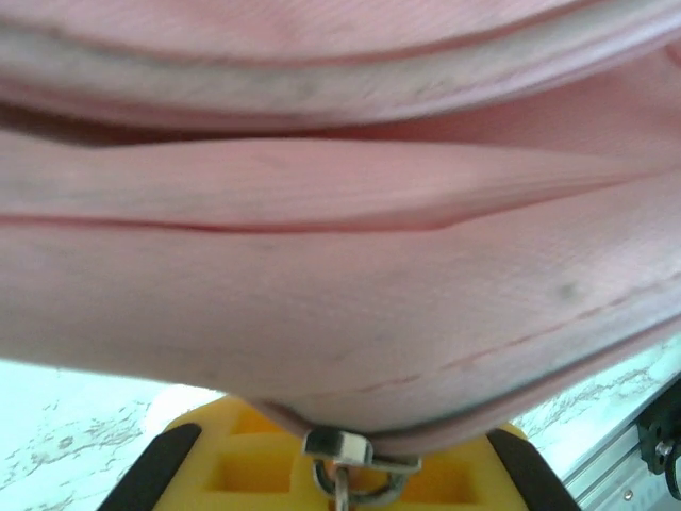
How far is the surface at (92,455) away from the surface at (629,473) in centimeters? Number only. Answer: 40.9
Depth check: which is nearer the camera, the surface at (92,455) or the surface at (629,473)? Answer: surface at (92,455)
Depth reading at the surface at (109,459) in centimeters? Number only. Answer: 17.1
